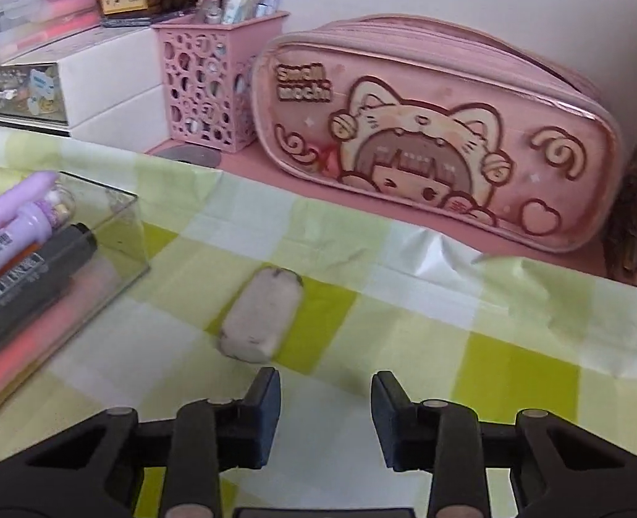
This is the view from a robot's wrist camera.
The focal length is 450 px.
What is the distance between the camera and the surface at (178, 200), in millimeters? approximately 269 millimeters
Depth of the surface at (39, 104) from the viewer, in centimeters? approximately 26.0 centimeters
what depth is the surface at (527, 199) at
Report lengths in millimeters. approximately 231 millimeters
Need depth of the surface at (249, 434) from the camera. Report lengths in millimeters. approximately 88 millimeters
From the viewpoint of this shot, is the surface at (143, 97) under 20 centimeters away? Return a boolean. false
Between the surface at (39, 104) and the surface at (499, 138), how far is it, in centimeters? approximately 28.9 centimeters
